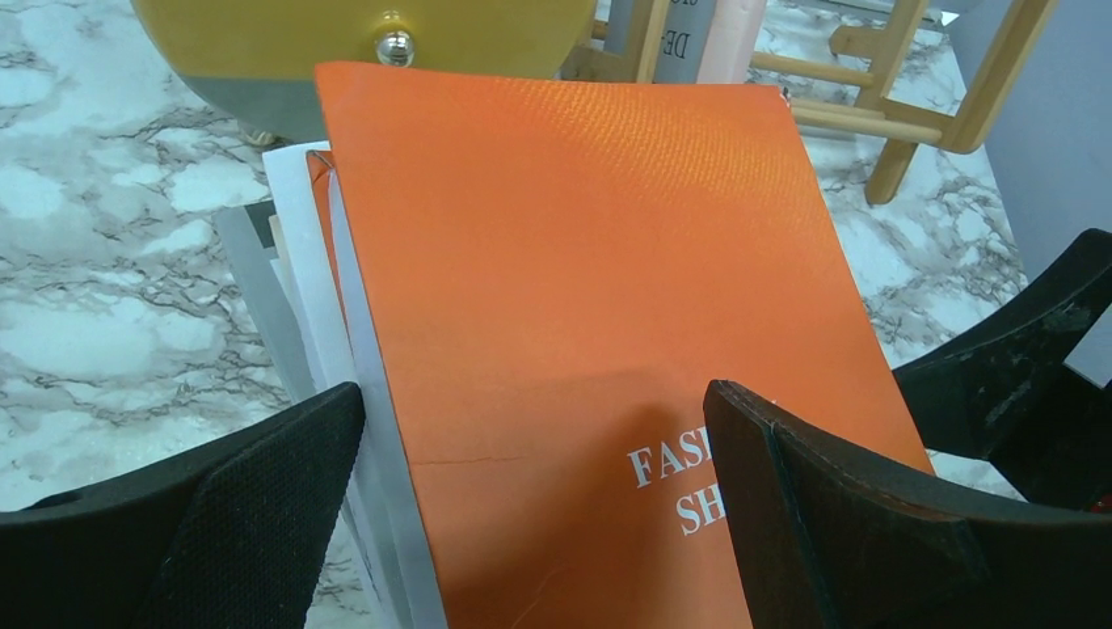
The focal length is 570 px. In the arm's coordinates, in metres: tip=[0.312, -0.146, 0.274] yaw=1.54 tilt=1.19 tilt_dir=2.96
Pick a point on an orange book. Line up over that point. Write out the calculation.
Orange book: at (589, 261)
Where the gripper would land: (533, 392)
Offset right in the image ≈ 0.013 m
Offset up in the image ≈ 0.035 m
Image right, in the arm's axes = (cos(yaw), sin(yaw)) = (cos(1.54), sin(1.54)) = (0.031, 1.000)
Image up, in the arm's axes = (-sin(yaw), cos(yaw)) = (-1.000, 0.031)
Move = offset right * image right + offset up * image up = 0.013 * (0.031, 1.000) + 0.035 * (-1.000, 0.031) = (-0.035, 0.014) m
Goal = tip + move = (0.312, -0.146) + (-0.035, 0.014) = (0.277, -0.132) m
Distance to move = sqrt((-0.035)^2 + 0.014^2) = 0.038 m
Already lined up (within 0.02 m)? 0.038 >= 0.02, so no
